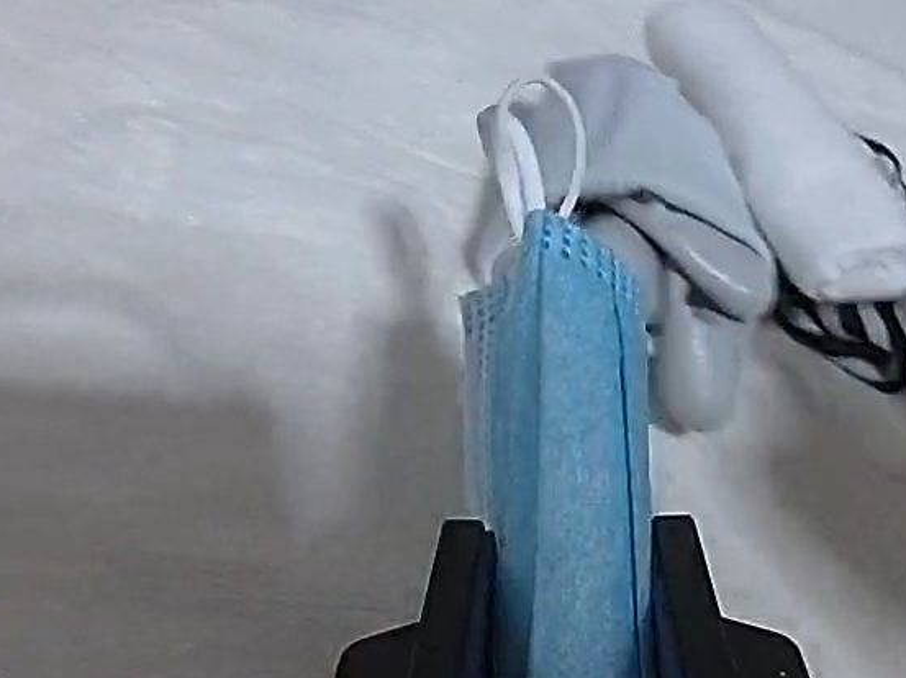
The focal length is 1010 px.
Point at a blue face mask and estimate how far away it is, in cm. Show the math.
Position in the image: (556, 405)
Opposite edges: (472, 500), (649, 494)
Size in pixels = √((649 − 472)² + (500 − 494)²) = 177 px
True size ≈ 1.9 cm
Distance from the camera = focal length × true size ÷ size in pixels = 1010 × 1.9 ÷ 177 = 10.8 cm
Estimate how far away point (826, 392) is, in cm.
24.1
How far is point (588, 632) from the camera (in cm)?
9.4
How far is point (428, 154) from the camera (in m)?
0.252
